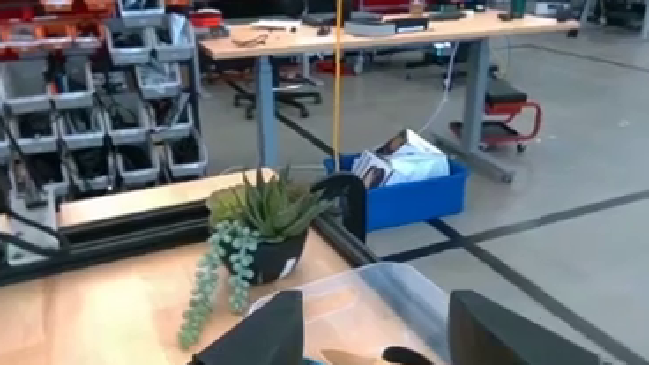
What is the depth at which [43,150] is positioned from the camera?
6.750 ft

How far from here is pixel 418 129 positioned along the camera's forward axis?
3403 millimetres

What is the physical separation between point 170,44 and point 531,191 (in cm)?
177.9

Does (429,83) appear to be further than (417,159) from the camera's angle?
Yes

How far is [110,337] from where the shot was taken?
0.497 meters

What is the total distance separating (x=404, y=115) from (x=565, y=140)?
0.967 m

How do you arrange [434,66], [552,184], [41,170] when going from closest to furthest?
[41,170] → [552,184] → [434,66]

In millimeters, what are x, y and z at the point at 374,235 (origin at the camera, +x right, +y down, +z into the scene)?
(210, 224, 2395)

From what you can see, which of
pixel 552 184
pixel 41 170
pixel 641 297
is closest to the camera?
pixel 641 297

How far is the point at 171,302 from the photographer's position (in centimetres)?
54.5

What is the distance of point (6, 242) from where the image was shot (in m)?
0.587

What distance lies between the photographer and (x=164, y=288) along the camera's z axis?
568 mm

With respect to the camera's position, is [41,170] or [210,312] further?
[41,170]

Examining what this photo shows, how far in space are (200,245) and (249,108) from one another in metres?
3.322

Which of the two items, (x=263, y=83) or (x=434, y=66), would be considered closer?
(x=263, y=83)

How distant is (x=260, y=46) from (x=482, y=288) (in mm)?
1243

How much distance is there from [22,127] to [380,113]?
2.233 metres

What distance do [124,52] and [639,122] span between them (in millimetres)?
3150

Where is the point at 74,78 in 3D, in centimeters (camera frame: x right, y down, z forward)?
(-91.9, -38.1, 211.0)

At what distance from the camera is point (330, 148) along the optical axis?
319.5 cm

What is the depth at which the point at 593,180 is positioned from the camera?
284.8cm

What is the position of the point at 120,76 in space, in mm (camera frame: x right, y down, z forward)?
(-766, -395, 2159)

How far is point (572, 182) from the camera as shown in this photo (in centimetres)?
283.5
